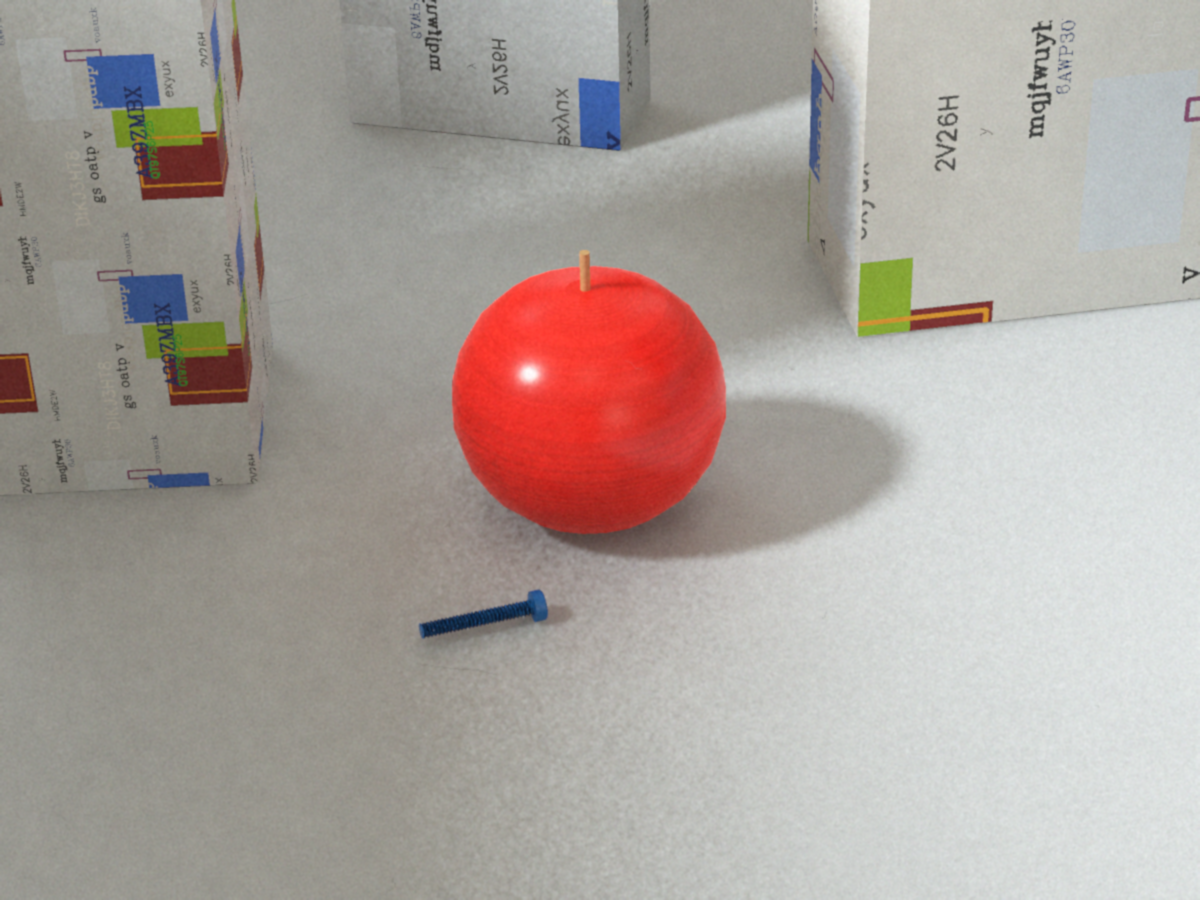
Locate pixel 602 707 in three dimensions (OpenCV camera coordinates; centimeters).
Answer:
(0.1, 5.9, 58.7)

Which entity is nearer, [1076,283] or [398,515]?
[398,515]

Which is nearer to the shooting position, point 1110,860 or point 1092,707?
point 1110,860

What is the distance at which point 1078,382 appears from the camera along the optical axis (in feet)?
2.29

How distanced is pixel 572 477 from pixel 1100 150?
192 millimetres

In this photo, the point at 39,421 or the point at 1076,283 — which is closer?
the point at 39,421

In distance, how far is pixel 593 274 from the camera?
2.061ft

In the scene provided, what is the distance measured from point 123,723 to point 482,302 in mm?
203

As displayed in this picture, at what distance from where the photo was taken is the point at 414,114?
0.83 metres

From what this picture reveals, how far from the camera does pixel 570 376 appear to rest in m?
0.60

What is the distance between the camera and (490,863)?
54.4cm

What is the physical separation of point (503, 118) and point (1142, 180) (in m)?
0.22

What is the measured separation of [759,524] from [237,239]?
150 millimetres

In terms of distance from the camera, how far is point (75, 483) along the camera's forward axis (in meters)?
0.66

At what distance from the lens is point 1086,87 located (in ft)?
2.26

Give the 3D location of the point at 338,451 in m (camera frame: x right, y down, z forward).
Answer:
(-0.069, 0.000, 0.679)

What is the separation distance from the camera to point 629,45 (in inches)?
32.04

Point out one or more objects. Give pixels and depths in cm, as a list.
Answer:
- bolt (489, 616): 60.9 cm
